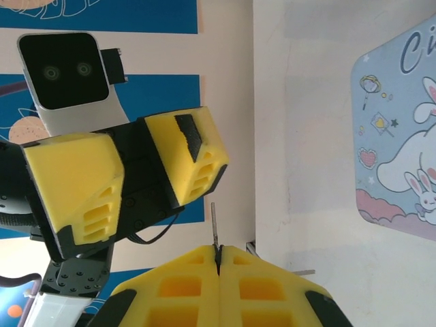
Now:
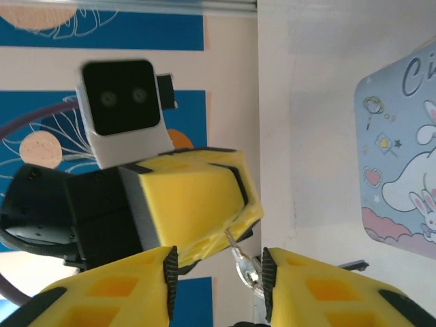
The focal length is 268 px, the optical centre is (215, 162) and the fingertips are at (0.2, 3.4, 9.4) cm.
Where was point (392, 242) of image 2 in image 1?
[385, 223]
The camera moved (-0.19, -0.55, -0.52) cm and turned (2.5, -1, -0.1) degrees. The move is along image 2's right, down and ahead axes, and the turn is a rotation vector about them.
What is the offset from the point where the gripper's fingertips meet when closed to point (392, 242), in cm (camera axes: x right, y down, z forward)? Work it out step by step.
In image 1: (385, 223)
Lens distortion: small
Corrected for the turn = (385, 223) rotated by (-2.5, 1, 0.1) degrees = (393, 237)
Shift in y = 237 - 242 = -5 px, too small to triangulate
Estimated depth: about 18.9 cm
Right of the camera = (x - centre x) * depth / focal length = (392 - 215) * 18.9 / 268 = 12.5 cm
Down from the camera = (y - centre y) * depth / focal length = (242 - 162) * 18.9 / 268 = 5.6 cm
From the fingertips = (right, down, depth) - fingertips = (12.5, 5.6, 18.9) - (0.2, 3.4, 9.4) = (12.3, 2.2, 9.5) cm
Between the fingers? no
